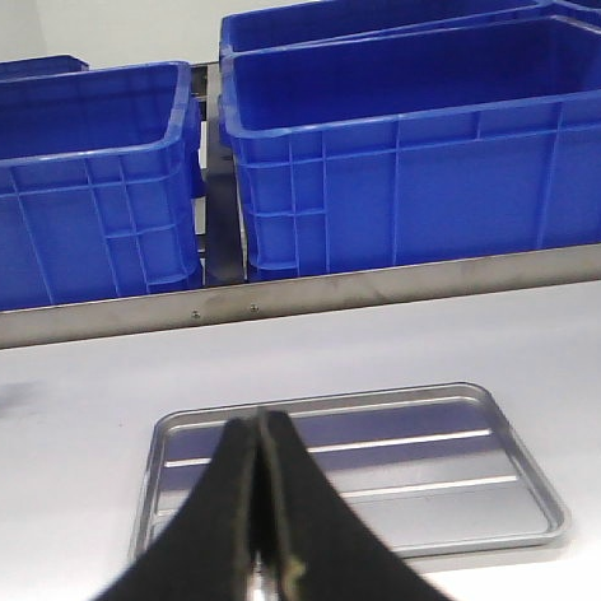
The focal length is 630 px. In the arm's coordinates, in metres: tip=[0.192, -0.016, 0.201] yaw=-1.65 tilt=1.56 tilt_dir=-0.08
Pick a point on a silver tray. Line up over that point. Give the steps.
Silver tray: pixel (427, 461)
Where the gripper would land: below the image
Offset right in the image ≈ 0.089 m
Offset up in the image ≈ 0.234 m
Image right, in the arm's axes = (cos(yaw), sin(yaw)) = (cos(-1.65), sin(-1.65)) = (-0.079, -0.997)
Image up, in the arm's axes = (-sin(yaw), cos(yaw)) = (0.997, -0.079)
Move = offset right × image right + offset up × image up = 0.089 × (-0.079, -0.997) + 0.234 × (0.997, -0.079) = (0.226, -0.107) m
Goal = tip + move = (0.192, -0.016) + (0.226, -0.107) = (0.418, -0.123) m
Length of the move = √(0.226² + (-0.107)²) = 0.250 m
Lined up to begin with (within 0.02 m)? 0.250 ≥ 0.02, so no
